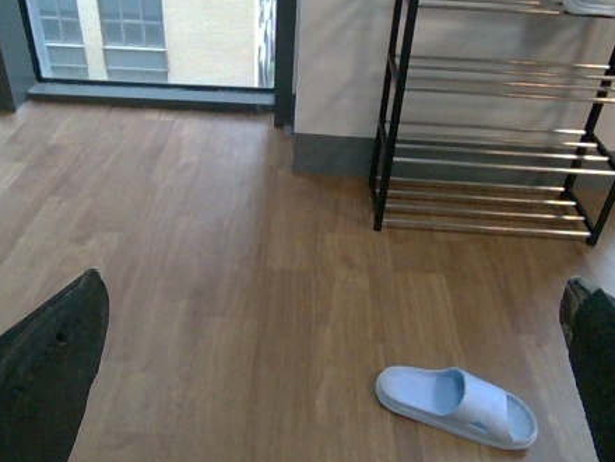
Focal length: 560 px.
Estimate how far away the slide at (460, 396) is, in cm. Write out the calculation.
Real size: about 8.1 cm
Edges: (448, 431), (469, 373)
Size in pixels = sqrt((469 - 448)^2 + (431 - 373)^2) = 62 px
Distance = focal length * real size / size in pixels = 560 * 8.1 / 62 = 73.2 cm
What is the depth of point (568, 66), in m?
1.139
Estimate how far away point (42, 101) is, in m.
1.654
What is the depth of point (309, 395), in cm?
82.1
